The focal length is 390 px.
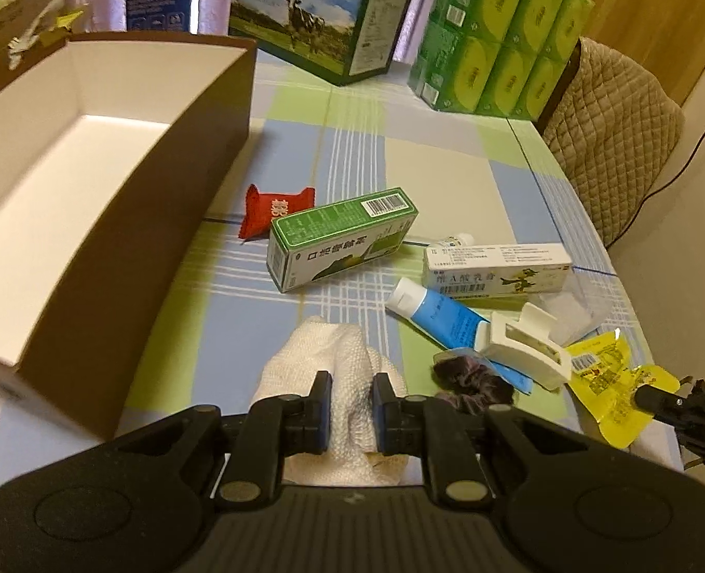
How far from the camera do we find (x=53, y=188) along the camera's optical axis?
0.299 metres

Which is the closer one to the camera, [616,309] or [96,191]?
[96,191]

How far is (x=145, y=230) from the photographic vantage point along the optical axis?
0.205m

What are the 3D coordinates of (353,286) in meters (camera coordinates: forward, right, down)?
(0.313, 0.001, 0.000)

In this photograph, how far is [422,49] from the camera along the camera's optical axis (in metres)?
0.504

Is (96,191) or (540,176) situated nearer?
(96,191)

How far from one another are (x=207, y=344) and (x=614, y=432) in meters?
0.311

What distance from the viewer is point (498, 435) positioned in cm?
8.2

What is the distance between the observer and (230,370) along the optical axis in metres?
0.249

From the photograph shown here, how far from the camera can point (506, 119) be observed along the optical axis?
584 mm

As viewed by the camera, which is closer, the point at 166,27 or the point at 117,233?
the point at 117,233

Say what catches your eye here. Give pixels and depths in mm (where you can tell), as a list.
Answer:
- brown box (120,249): 177 mm
- white cloth (336,368)

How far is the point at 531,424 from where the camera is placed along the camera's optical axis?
0.083m

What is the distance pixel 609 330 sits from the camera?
352 mm

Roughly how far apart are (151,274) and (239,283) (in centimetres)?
7.5

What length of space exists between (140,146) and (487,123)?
49.4cm

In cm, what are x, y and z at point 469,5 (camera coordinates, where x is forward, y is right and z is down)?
(39.5, 15.3, -37.0)

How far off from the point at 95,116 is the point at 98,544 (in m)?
0.503
